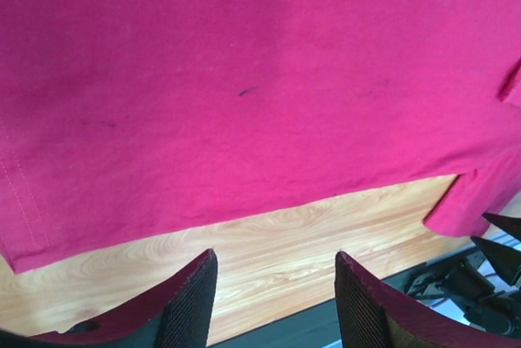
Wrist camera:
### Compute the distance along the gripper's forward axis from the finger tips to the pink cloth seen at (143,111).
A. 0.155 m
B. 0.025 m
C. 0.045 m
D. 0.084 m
D. 0.084 m

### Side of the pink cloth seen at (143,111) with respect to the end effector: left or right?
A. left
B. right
A. left

